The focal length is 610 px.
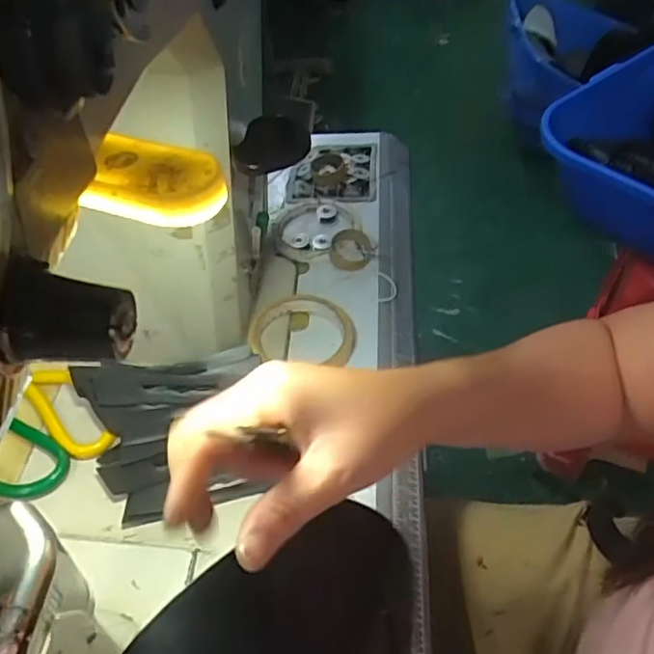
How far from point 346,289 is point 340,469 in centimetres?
33.9

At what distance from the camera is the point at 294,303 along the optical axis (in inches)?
21.63

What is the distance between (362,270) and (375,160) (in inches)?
7.55

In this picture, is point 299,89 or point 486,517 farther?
point 299,89

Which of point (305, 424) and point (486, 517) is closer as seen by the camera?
point (305, 424)

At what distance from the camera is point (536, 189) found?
1.684m

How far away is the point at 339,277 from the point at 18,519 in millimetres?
383

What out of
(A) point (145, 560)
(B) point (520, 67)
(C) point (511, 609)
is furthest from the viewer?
(B) point (520, 67)

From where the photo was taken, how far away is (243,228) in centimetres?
49.0

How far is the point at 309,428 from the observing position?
0.831ft

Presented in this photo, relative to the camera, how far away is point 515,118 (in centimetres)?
156.6

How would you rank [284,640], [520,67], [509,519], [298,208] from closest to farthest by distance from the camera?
[284,640], [509,519], [298,208], [520,67]

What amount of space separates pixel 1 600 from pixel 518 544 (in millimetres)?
426

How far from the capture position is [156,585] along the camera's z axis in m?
0.388

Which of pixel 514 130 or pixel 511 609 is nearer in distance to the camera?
pixel 511 609

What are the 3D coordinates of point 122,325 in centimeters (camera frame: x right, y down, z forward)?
(-4.8, 0.0, 14.2)

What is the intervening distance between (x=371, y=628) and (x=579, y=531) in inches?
10.75

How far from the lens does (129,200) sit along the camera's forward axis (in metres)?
0.204

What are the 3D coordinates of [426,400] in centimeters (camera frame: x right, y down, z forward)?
(4.4, 3.3, 27.0)

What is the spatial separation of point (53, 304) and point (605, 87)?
1004 millimetres

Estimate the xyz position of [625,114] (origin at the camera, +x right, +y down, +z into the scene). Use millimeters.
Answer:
(464, -330, 942)

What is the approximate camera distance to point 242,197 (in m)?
0.469

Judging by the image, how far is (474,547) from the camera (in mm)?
531
